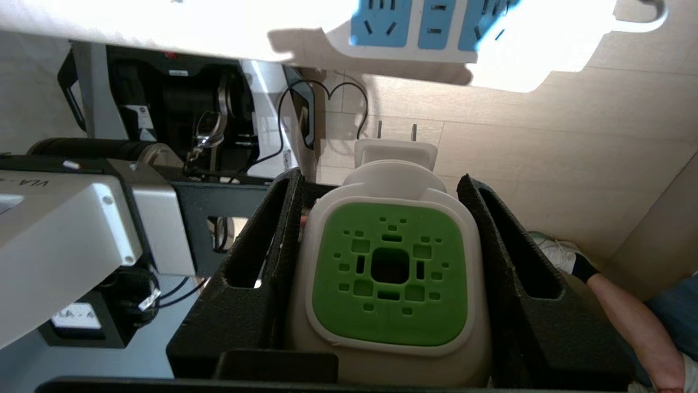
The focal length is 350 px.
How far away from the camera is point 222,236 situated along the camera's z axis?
46.0 centimetres

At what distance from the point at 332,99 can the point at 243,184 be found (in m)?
0.732

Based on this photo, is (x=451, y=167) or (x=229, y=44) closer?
(x=229, y=44)

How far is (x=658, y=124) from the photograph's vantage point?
1.070 m

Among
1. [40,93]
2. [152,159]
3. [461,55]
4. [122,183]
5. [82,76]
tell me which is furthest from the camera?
[40,93]

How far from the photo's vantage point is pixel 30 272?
1.088 feet

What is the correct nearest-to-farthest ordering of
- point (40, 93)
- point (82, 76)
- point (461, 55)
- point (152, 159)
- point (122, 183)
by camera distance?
point (461, 55)
point (122, 183)
point (152, 159)
point (82, 76)
point (40, 93)

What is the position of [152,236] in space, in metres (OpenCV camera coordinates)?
(-0.242, 0.047, 0.423)

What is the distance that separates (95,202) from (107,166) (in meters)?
0.050

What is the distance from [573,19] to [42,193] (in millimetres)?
496

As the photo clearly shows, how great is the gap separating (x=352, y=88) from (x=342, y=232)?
40.07 inches

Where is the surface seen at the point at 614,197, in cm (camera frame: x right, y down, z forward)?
(93.2, 0.1, 123.7)

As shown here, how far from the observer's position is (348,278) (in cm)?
8.2

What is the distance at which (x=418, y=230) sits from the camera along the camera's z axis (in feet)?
0.296

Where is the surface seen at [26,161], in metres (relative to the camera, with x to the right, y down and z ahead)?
(-0.391, -0.044, 0.418)

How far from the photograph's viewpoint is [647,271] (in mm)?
1244

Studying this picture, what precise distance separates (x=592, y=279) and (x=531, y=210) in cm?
30.2

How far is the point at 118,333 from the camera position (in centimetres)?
47.9

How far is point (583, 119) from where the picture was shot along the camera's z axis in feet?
3.530

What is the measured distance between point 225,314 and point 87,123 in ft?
3.157

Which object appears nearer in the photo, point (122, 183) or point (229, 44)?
point (229, 44)

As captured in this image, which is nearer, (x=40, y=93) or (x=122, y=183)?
(x=122, y=183)

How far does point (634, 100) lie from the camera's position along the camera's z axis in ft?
3.384
